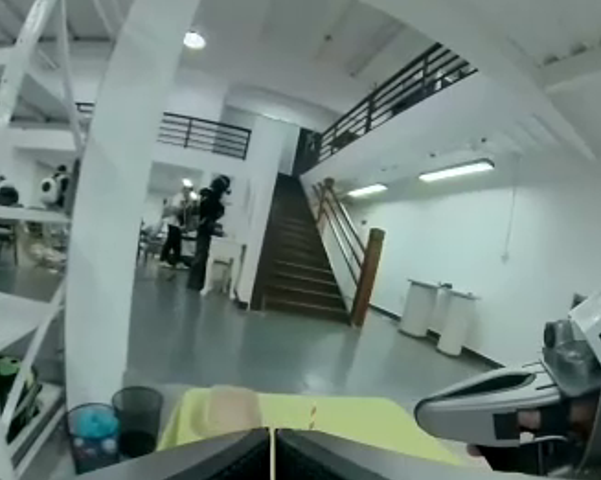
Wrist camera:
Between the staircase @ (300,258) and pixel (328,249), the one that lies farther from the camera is pixel (328,249).
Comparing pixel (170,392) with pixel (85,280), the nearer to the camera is pixel (85,280).
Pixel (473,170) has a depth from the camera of 10.4 ft.
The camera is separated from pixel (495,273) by 10.0 ft.
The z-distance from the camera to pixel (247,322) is 8.7 ft.
